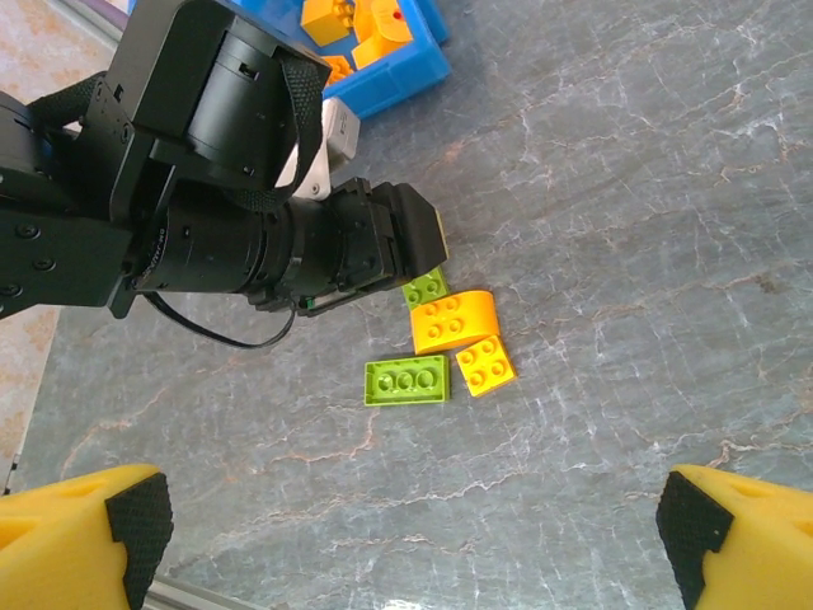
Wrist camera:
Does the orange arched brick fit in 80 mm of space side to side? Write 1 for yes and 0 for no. 1
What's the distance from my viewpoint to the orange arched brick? 340 mm.
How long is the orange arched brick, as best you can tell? I'd say 60 mm.
